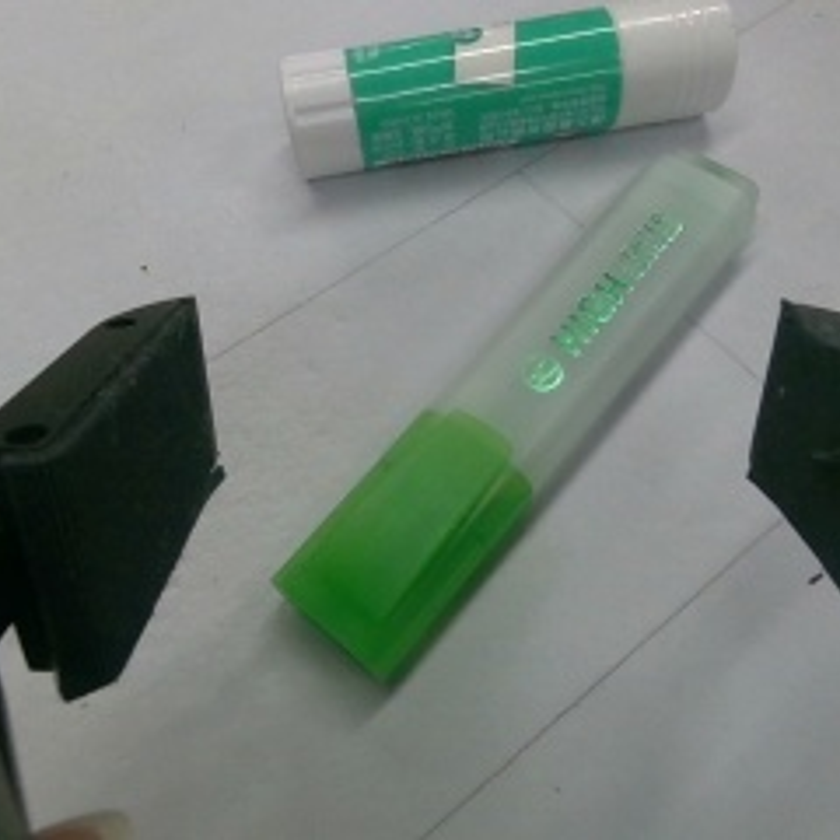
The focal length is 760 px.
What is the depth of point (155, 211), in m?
0.172
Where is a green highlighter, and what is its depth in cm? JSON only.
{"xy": [390, 565], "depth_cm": 11.8}
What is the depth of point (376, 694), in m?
0.123
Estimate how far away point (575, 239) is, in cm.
14.9
